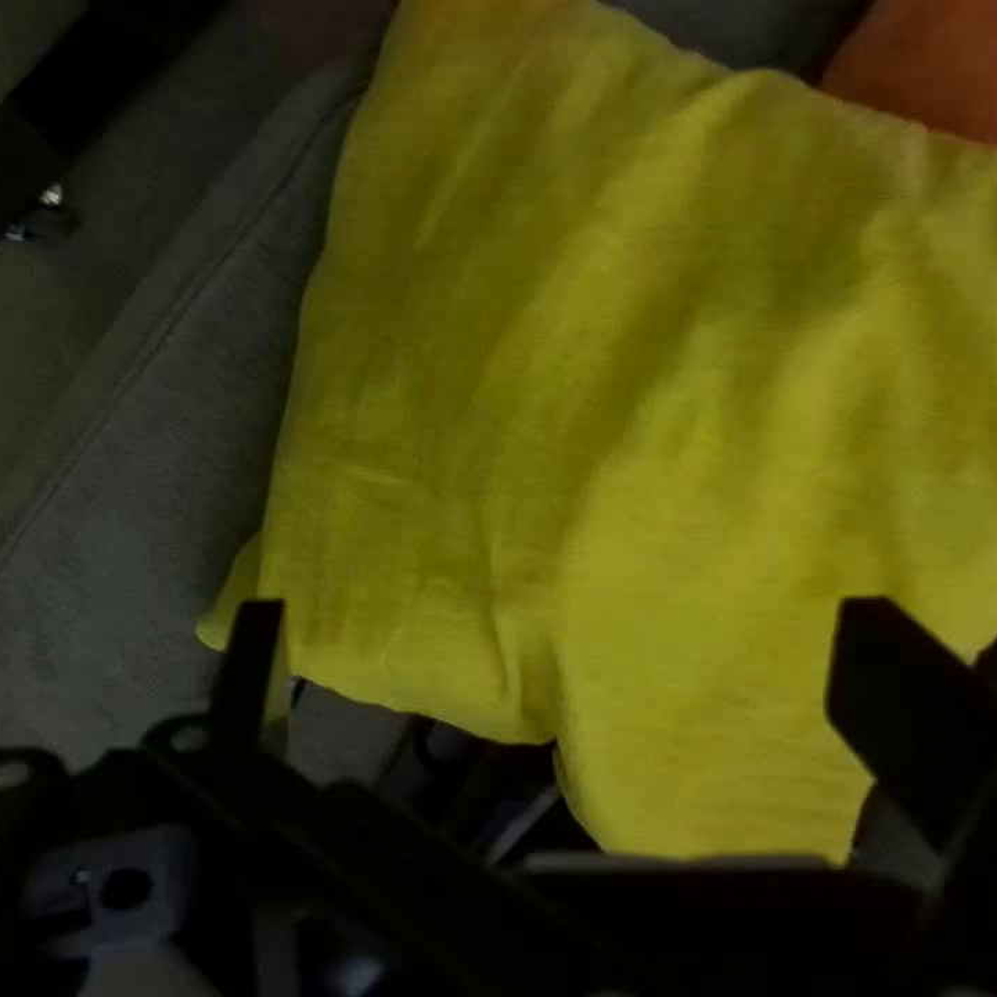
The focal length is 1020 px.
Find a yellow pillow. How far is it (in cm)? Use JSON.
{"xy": [747, 348], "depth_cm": 42.9}
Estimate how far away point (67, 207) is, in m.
1.006
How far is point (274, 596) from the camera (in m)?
0.568
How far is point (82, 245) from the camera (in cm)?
102.1
